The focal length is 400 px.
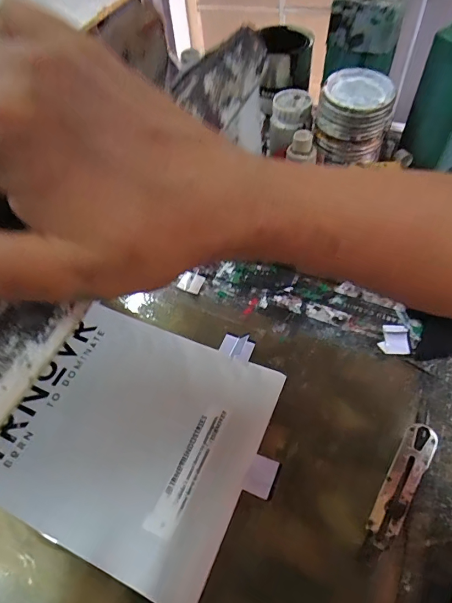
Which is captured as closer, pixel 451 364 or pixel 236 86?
pixel 236 86

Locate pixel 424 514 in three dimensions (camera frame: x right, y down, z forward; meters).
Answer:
(0.191, 0.205, 0.385)

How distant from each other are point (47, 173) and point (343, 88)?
58.5 cm

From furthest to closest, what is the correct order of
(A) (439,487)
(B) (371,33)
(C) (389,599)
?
(B) (371,33)
(A) (439,487)
(C) (389,599)

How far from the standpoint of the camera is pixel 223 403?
0.462m

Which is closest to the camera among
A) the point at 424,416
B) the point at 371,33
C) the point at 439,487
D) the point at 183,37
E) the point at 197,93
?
the point at 197,93

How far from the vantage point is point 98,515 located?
1.308 feet

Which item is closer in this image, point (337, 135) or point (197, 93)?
point (197, 93)

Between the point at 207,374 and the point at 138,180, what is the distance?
366mm

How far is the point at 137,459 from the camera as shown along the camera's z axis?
433 millimetres

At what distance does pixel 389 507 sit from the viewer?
0.388 metres

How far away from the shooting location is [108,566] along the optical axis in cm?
37.5

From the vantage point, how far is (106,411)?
1.477 ft

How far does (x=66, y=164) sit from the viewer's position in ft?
0.418

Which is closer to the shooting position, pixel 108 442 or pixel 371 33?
pixel 108 442

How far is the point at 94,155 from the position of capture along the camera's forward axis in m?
0.132

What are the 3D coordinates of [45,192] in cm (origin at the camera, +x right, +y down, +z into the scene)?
(-5.7, -3.5, 12.7)

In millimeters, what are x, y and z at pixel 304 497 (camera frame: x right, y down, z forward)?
(104, 259, 528)

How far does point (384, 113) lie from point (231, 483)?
522 millimetres

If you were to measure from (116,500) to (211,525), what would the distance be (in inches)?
3.93

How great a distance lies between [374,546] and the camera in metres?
0.372

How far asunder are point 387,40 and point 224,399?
0.550 m

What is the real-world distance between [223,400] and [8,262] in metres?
0.372
